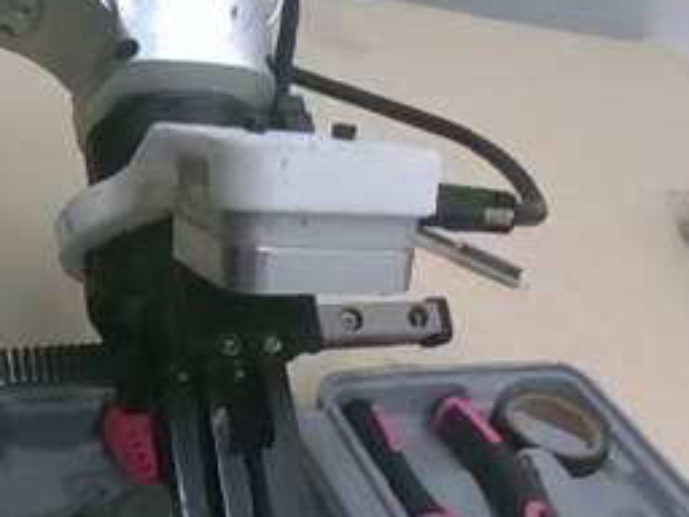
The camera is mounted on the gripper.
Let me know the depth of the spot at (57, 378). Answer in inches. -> around 11.2 inches
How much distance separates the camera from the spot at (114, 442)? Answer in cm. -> around 31.0 centimeters
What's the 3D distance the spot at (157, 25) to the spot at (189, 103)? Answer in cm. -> around 2.0 centimeters
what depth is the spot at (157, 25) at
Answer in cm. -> around 27.4 centimeters
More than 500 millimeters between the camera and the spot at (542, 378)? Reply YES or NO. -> NO
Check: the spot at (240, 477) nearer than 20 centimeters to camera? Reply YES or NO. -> NO
